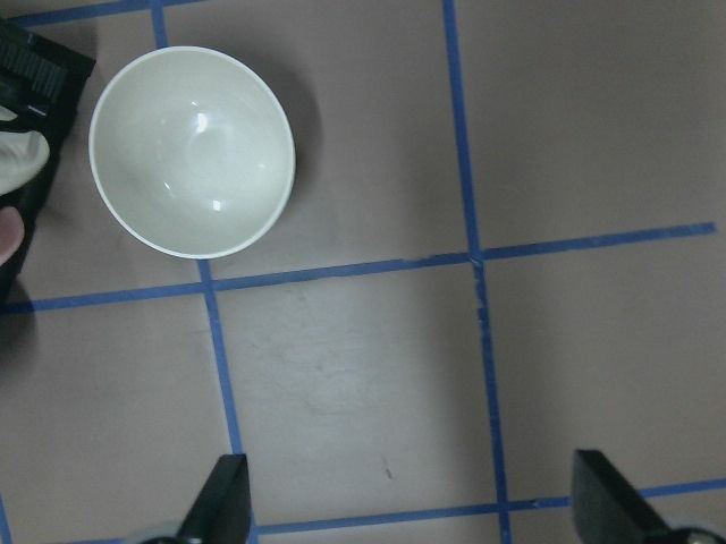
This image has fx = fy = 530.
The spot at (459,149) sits four hundred forty-four millimetres from the camera.
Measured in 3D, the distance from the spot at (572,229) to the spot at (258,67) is three hundred millimetres.
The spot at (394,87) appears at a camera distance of four hundred thirty-eight millimetres.
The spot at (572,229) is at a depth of four hundred fifty-three millimetres.
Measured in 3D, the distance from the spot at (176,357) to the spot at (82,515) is one hundred eighty-eight millimetres.
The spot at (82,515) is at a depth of five hundred four millimetres.
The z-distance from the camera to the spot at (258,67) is four hundred forty-one millimetres.
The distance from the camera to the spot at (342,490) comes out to four hundred ninety-six millimetres.
